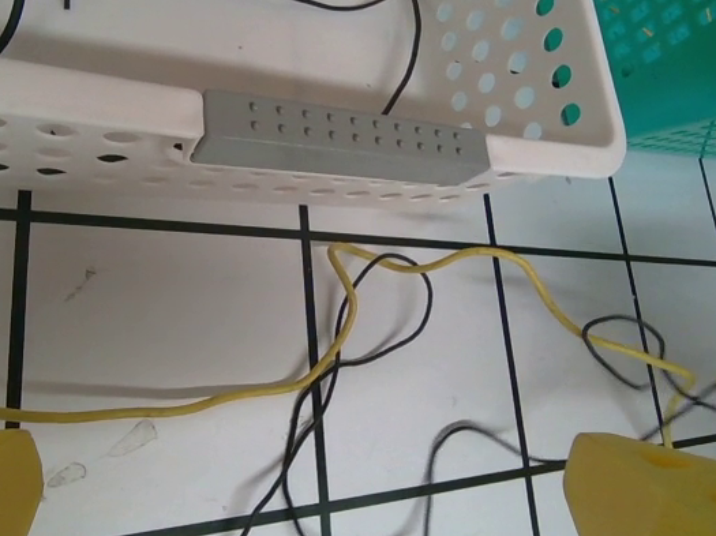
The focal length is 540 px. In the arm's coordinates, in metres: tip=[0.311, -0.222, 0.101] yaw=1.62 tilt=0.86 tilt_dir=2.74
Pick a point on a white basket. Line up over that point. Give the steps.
White basket: at (53, 94)
Spot straight below the gripper: (170, 442)
Offset right in the image ~ -0.047 m
Offset up in the image ~ 0.062 m
Image right, in the arm's axes = (cos(yaw), sin(yaw)) = (cos(1.62), sin(1.62)) = (-0.049, 0.999)
Image up, in the arm's axes = (-sin(yaw), cos(yaw)) = (-0.999, -0.049)
Move = offset right * image right + offset up * image up = -0.047 * (-0.049, 0.999) + 0.062 * (-0.999, -0.049) = (-0.060, -0.050) m
Goal = tip + move = (0.311, -0.222) + (-0.060, -0.050) = (0.251, -0.272) m
Length of the move = sqrt((-0.060)**2 + (-0.050)**2) = 0.078 m
Lined up before moving (within 0.02 m)? 0.078 >= 0.02, so no
